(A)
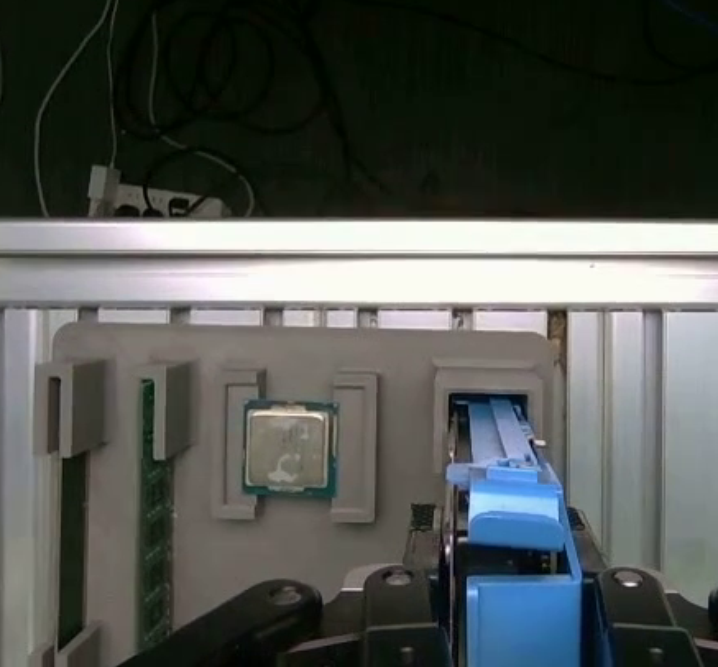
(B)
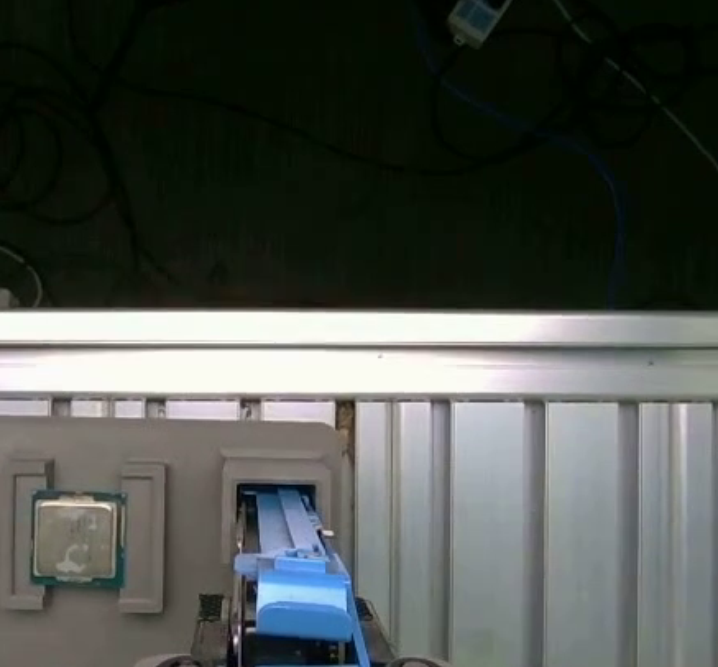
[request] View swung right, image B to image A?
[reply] no
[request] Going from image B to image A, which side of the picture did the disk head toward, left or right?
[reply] right
